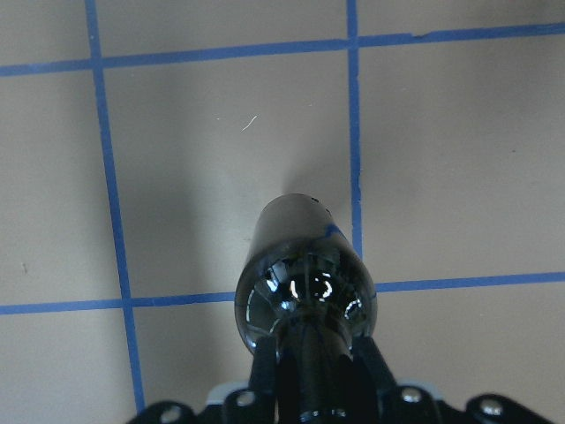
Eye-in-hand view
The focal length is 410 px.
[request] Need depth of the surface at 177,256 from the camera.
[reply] 42cm.
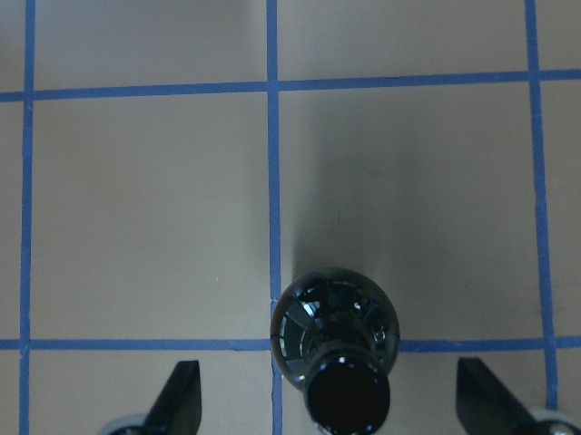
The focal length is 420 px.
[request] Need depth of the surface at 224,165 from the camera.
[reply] 39cm.
